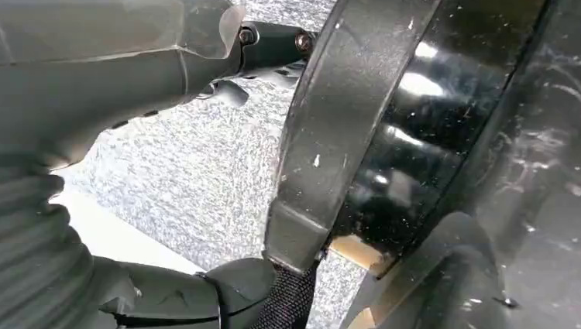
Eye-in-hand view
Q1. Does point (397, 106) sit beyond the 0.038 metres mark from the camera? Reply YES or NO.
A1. YES.

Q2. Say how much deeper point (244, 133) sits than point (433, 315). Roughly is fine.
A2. 1.20 metres.

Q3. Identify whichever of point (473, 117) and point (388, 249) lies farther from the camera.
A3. Point (388, 249).

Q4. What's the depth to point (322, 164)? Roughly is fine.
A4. 0.09 metres.

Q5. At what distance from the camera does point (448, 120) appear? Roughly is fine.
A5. 0.08 metres.

